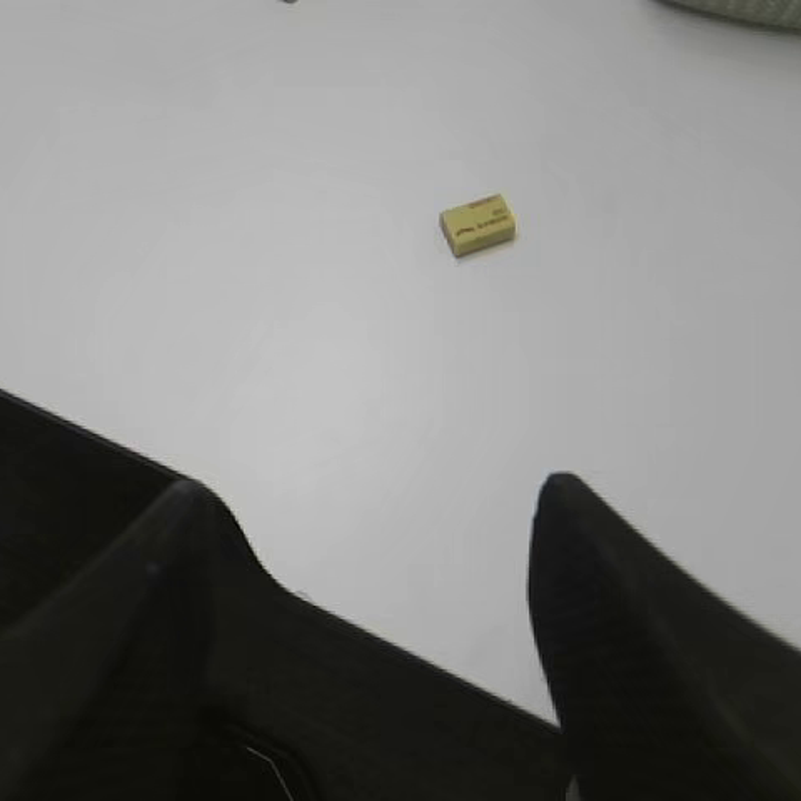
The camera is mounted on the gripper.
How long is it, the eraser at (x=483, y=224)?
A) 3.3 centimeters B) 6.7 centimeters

A) 3.3 centimeters

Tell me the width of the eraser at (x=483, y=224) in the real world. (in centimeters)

2.3 centimeters

